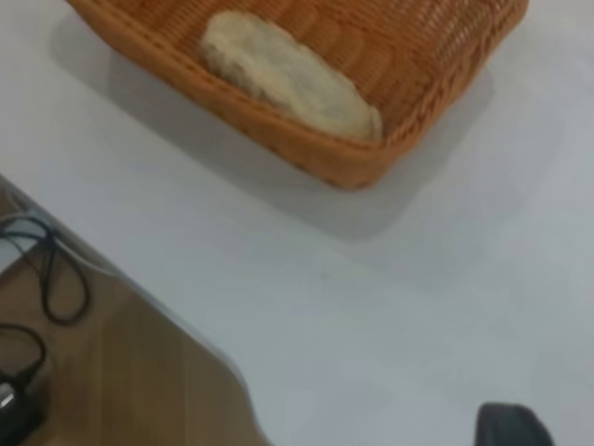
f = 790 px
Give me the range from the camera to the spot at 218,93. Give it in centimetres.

The estimated depth of the spot at 218,93 from the camera is 47.8cm.

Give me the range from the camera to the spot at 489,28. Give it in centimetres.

The estimated depth of the spot at 489,28 from the camera is 51.5cm.

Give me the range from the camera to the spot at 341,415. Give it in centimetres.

The estimated depth of the spot at 341,415 from the camera is 46.9cm.

